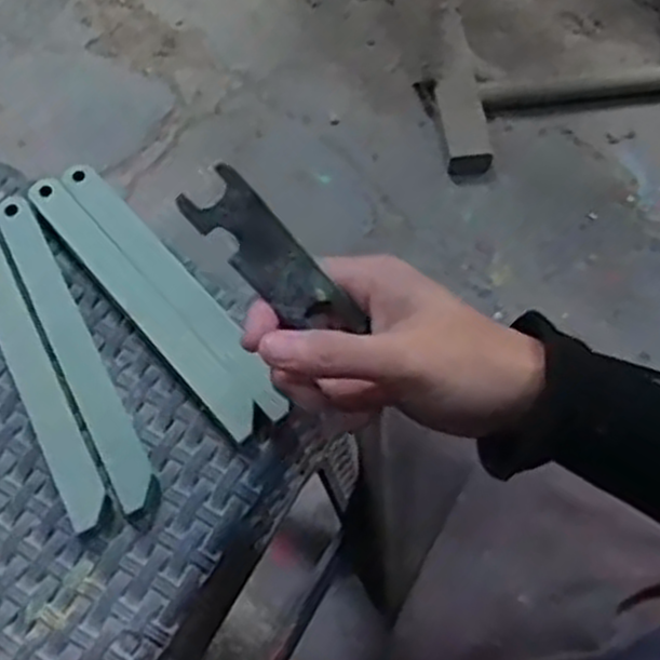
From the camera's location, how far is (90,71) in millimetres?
1184

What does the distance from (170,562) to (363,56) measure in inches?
37.03

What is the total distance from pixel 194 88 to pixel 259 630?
2.347 ft

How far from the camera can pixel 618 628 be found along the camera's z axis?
1.742 ft

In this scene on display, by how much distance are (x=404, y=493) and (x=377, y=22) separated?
820 mm

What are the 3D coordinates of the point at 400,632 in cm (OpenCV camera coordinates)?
(4.7, 20.2, 57.8)

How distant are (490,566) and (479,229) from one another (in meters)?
0.579

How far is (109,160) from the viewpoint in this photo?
1136 millimetres

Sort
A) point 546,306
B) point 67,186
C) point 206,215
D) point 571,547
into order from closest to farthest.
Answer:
point 206,215 < point 67,186 < point 571,547 < point 546,306

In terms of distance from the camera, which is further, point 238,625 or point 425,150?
point 425,150

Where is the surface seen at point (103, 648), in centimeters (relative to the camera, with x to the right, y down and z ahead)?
(-10.6, 14.8, 39.9)

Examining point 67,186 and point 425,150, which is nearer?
point 67,186

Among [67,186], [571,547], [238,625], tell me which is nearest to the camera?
[67,186]

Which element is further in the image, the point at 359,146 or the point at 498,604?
the point at 359,146

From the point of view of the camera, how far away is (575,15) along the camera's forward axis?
1.249 m

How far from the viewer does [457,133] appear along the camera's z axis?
1122mm

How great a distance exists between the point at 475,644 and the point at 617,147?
2.575ft

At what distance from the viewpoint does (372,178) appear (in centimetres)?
111.1

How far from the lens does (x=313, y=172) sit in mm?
1119

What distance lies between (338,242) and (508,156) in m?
0.252

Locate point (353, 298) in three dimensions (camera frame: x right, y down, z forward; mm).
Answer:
(10, -14, 376)

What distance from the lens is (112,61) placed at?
1.189 meters

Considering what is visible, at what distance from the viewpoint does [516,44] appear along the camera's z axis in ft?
3.987
